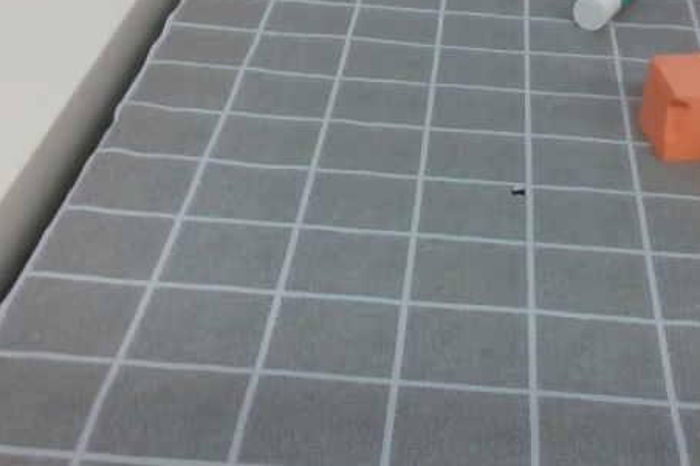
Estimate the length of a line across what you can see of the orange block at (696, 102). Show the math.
Real size ≈ 4.9 cm
Endpoints: (696, 54), (696, 158)
Apparent size = 158 − 54 = 104 px
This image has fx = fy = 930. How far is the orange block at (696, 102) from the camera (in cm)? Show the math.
Distance = focal length × real size / apparent size = 930 × 4.9 / 104 = 43.8 cm
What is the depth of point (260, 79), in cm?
48.9
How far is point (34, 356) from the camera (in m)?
0.341
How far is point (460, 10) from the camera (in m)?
0.555
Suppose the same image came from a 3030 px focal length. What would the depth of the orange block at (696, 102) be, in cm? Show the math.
Distance = focal length × real size / apparent size = 3030 × 4.9 / 104 = 142.8 cm
